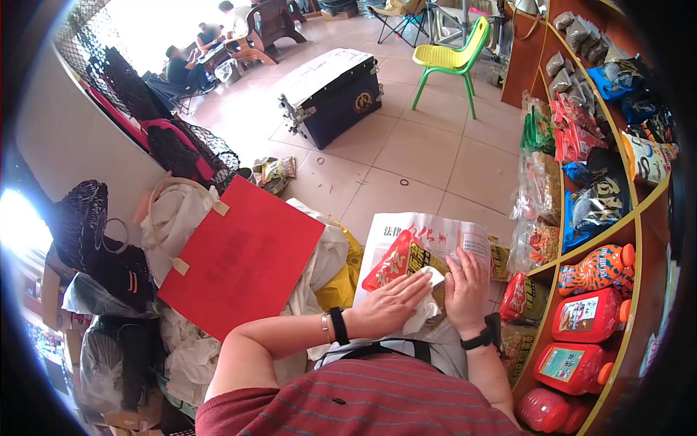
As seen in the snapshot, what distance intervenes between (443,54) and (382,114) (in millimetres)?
554

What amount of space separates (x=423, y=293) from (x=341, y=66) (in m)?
1.08

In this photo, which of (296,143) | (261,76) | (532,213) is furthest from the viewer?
(261,76)

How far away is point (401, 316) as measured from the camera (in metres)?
0.37

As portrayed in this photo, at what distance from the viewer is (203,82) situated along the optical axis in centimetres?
230.2

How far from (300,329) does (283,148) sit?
47.56 inches

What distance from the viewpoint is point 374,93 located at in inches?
46.54

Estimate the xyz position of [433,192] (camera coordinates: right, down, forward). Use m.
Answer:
(0.413, -0.085, 0.996)

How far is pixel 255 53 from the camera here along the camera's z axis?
6.360 feet

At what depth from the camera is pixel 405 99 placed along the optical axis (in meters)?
1.32

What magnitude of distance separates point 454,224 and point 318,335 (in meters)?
0.35

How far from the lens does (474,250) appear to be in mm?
422

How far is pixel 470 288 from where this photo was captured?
0.36 m

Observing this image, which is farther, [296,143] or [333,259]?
[296,143]

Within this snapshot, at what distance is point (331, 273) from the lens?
752 mm

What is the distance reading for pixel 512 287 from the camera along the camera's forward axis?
0.55 metres

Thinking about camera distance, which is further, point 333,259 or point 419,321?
point 333,259

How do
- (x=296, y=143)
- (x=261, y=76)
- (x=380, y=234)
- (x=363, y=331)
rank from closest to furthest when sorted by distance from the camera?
1. (x=363, y=331)
2. (x=380, y=234)
3. (x=296, y=143)
4. (x=261, y=76)

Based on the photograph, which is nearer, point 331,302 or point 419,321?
point 419,321

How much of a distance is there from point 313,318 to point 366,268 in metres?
0.17

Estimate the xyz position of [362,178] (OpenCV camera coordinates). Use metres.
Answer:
(0.086, -0.160, 1.110)

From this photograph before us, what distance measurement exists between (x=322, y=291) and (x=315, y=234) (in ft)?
0.75

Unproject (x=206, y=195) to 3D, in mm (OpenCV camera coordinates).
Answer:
(-468, -50, 649)
